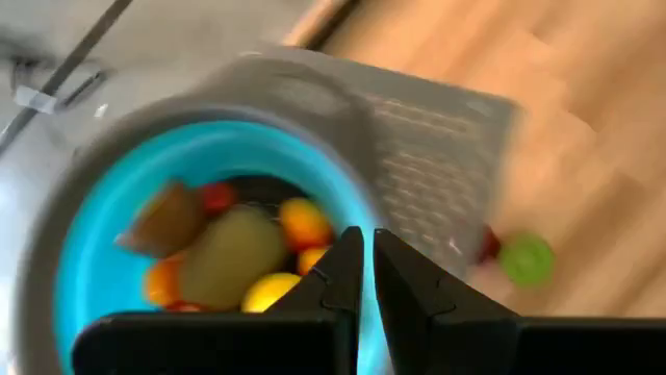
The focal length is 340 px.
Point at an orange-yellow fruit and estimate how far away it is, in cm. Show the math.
Location: (304, 220)
Opposite edges: (295, 198), (313, 246)
Size in the image = sqrt((313 - 295)^2 + (246 - 198)^2) = 51 px
Physical size ≈ 3.1 cm
Distance = focal length * physical size / size in the image = 340 * 3.1 / 51 = 20.7 cm
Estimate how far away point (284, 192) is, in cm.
21.9
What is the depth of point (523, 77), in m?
0.35
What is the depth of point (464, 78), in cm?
36.2
